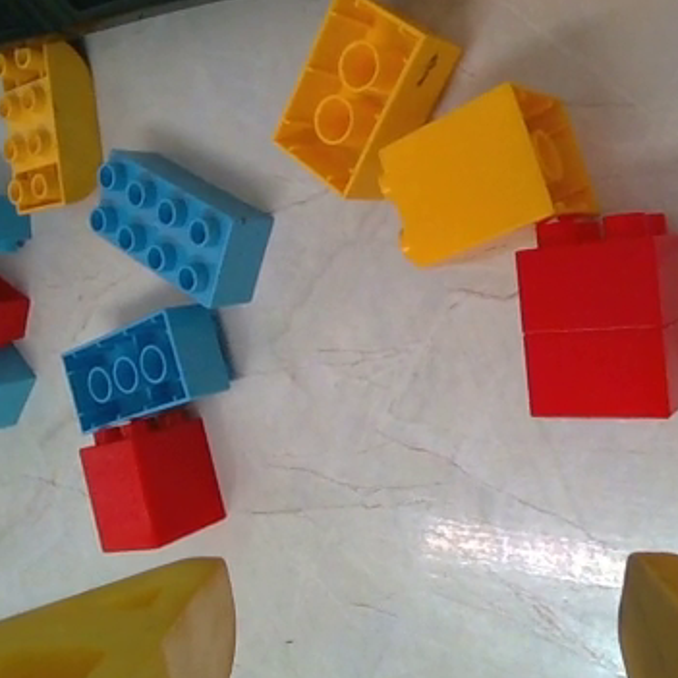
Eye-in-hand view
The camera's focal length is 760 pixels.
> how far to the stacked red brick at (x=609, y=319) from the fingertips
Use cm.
8.7 cm
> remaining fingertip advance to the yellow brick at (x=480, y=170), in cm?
10.3 cm
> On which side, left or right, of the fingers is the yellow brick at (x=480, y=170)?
right
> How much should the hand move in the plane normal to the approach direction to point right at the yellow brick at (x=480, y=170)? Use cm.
1.4 cm right and 2.4 cm up
